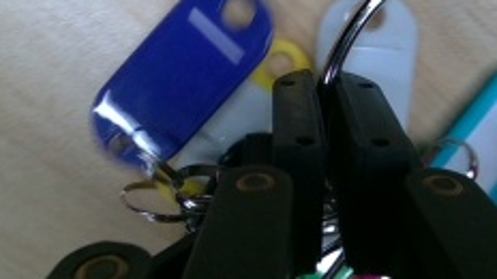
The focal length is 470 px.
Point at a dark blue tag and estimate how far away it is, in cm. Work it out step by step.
Location: (200, 52)
Endpoints: (148, 38), (219, 104)
Span in the image = √((219 - 148)² + (104 - 38)²) = 97 px
True span ≈ 2.1 cm
Distance from the camera = focal length · true span / span in the image = 470 · 2.1 / 97 = 10.2 cm
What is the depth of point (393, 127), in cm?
8.0
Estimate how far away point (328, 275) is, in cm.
12.1
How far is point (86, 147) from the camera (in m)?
0.11
